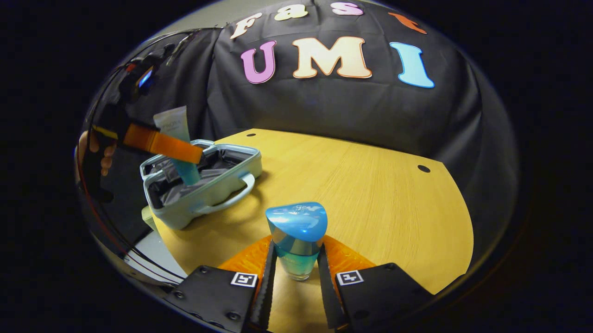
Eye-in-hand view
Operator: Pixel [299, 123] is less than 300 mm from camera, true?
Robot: No
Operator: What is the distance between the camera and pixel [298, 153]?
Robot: 574 mm
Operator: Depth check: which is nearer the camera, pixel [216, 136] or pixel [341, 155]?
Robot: Pixel [341, 155]
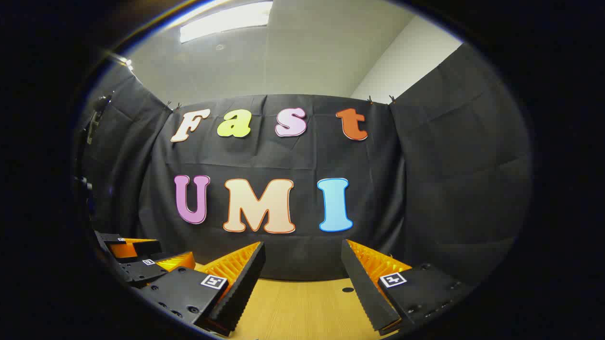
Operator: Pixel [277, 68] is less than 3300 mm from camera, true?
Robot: Yes
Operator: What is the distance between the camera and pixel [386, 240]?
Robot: 750 mm
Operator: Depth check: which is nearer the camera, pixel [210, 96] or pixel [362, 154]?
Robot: Pixel [362, 154]
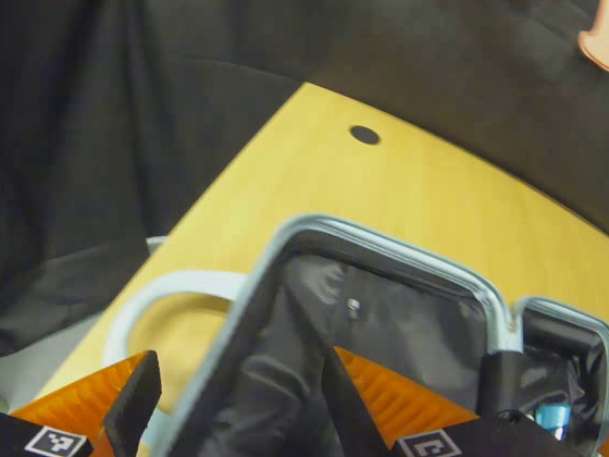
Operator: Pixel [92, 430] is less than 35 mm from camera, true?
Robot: No
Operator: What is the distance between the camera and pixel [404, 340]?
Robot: 250 mm
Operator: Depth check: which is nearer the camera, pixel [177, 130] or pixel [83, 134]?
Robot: Pixel [83, 134]
